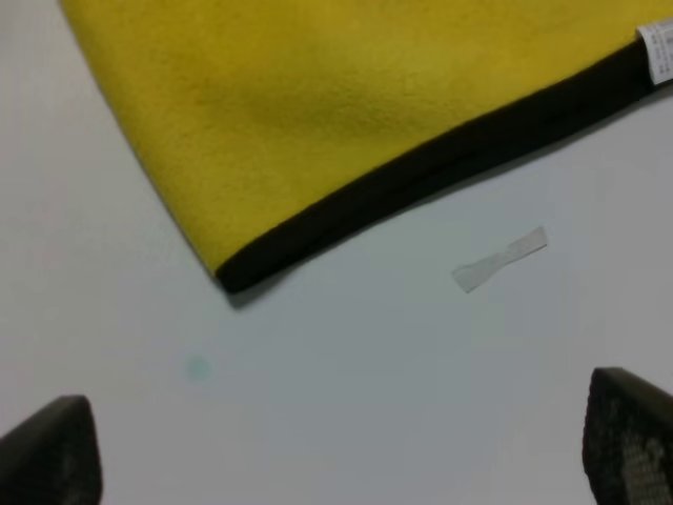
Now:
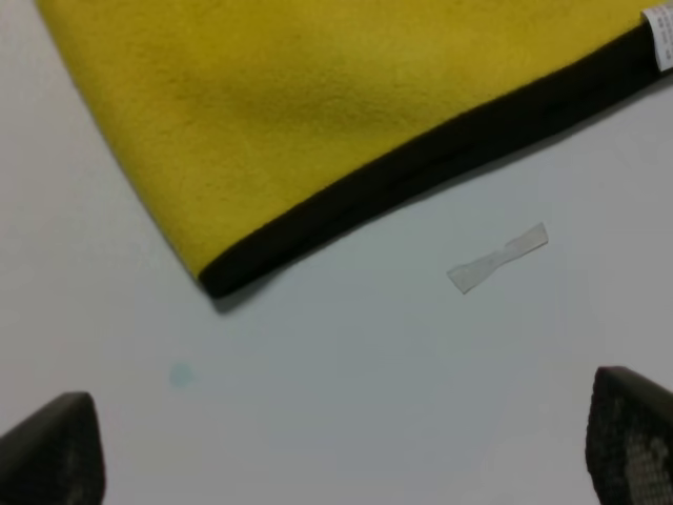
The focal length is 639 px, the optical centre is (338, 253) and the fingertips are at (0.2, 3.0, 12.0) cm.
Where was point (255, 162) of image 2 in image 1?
[270, 165]
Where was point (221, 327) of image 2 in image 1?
[236, 322]
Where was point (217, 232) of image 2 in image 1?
[234, 230]
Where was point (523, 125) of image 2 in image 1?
[524, 134]
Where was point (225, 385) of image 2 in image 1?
[239, 377]
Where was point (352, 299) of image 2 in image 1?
[362, 296]
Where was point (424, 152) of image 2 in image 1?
[431, 157]
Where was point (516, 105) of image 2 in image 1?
[518, 115]
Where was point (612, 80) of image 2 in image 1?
[609, 93]
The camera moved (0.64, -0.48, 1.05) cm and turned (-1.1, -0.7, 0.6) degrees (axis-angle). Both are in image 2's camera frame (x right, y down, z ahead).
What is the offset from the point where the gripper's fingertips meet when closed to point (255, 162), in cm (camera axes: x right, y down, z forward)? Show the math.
In image 1: (270, 165)
Lens distortion: small
Without the rotation = (270, 165) rotated by (1.1, 0.7, -0.6) degrees = (277, 153)
Shift in x = 277 - 255 = 22 px
Pixels from centre = 277 - 338 = -61 px
Depth = (focal length * move right - pixels from centre * move ahead) / shift = (639 * 0.64 - (-61) * 1.05) / 22 = (408.96 - (-64.05)) / 22 = 473.01 / 22 = 21.5 cm
Right of the camera = (x - centre x) * depth / focal length = (255 - 338) * 21.5 / 639 = -2.8 cm
Down from the camera = (y - centre y) * depth / focal length = (162 - 253) * 21.5 / 639 = -3.1 cm
From the fingertips = (right, down, depth) - fingertips = (-2.8, -3.1, 21.5) - (0.2, 3.0, 12.0) = (-3.0, -6.1, 9.5) cm
Would the fingertips close on that exact spot? no
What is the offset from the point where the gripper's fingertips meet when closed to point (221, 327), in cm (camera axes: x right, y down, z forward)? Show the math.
In image 1: (236, 322)
Lens distortion: small
Without the rotation = (236, 322) rotated by (1.1, 0.7, -0.6) degrees = (245, 311)
Shift in x = 245 - 221 = 24 px
Pixels from centre = 245 - 338 = -93 px
Depth = (focal length * move right - pixels from centre * move ahead) / shift = (639 * 0.64 - (-93) * 1.05) / 24 = (408.96 - (-97.65)) / 24 = 506.61 / 24 = 21.1 cm
Right of the camera = (x - centre x) * depth / focal length = (221 - 338) * 21.1 / 639 = -3.9 cm
Down from the camera = (y - centre y) * depth / focal length = (327 - 253) * 21.1 / 639 = 2.4 cm
From the fingertips = (right, down, depth) - fingertips = (-3.9, 2.4, 21.1) - (0.2, 3.0, 12.0) = (-4.1, -0.6, 9.1) cm
Would the fingertips close on that exact spot? no
